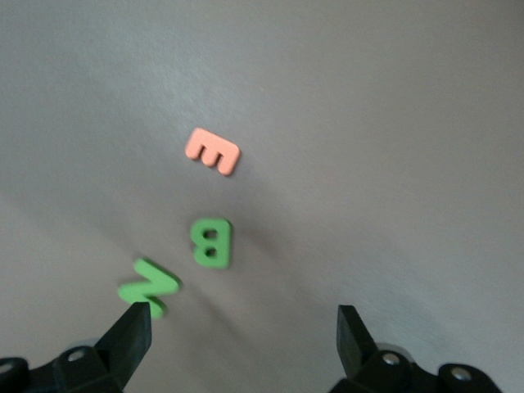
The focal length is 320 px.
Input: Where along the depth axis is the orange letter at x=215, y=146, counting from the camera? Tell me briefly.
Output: Roughly 20.3 centimeters.
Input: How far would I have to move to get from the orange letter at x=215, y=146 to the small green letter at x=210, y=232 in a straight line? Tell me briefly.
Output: That's roughly 5.7 centimeters.
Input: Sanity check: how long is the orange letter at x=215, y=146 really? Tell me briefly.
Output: About 3.3 centimeters.
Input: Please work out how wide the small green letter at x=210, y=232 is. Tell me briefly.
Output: Something like 2.2 centimeters.
